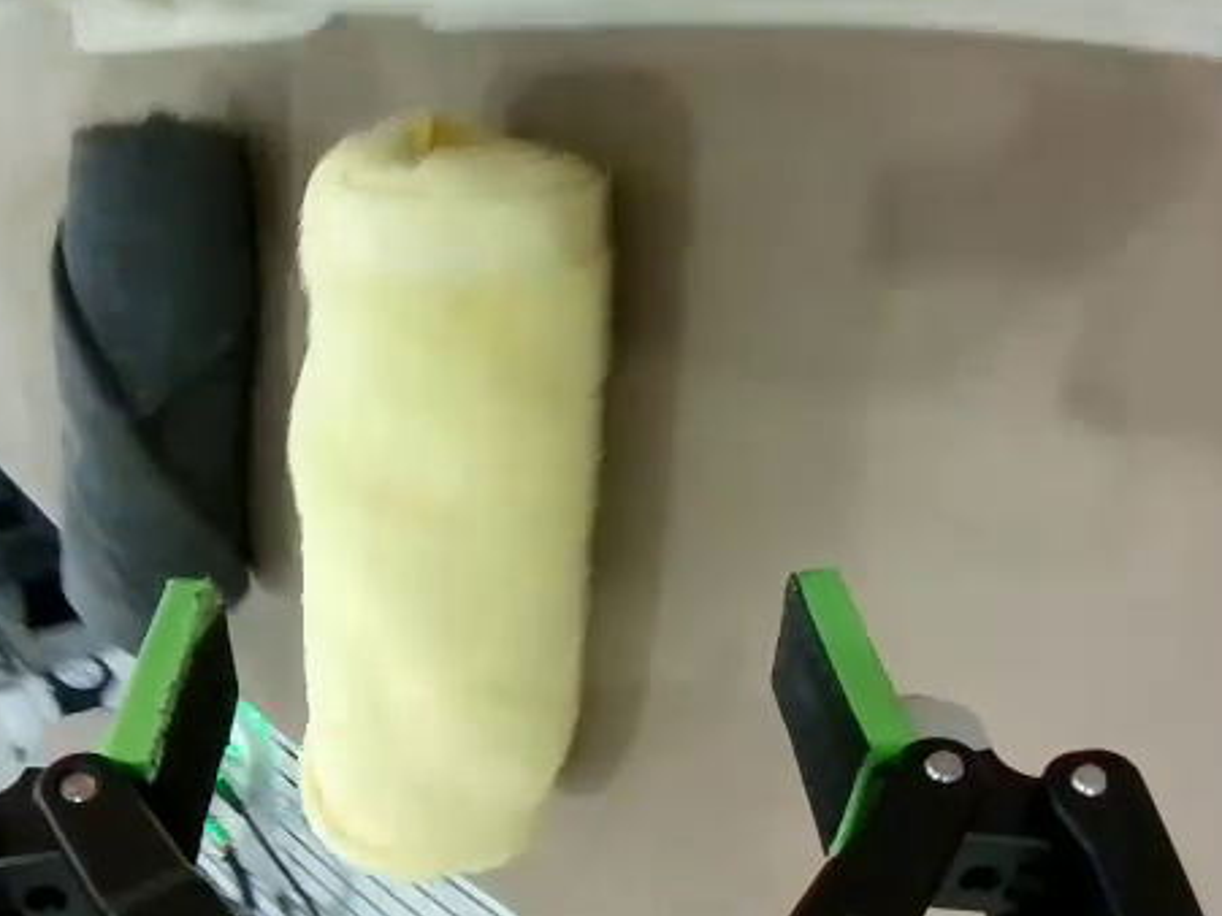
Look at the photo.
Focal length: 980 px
- checking depth order, the dark grey towel at pixel (155,364) or the pale yellow towel at pixel (445,500) nearer the camera?
= pale yellow towel
- How far should the jaws open to grab the pale yellow towel at pixel (445,500)? (Unit: m) Just the number.
= 0.080
- distance from the pale yellow towel at pixel (445,500) to the dark grey towel at pixel (155,364)? (Unit: m) Just the number.
= 0.176
- Depth estimate for the table at pixel (1009,307), please. (Unit: m) Just the number.
= 0.192
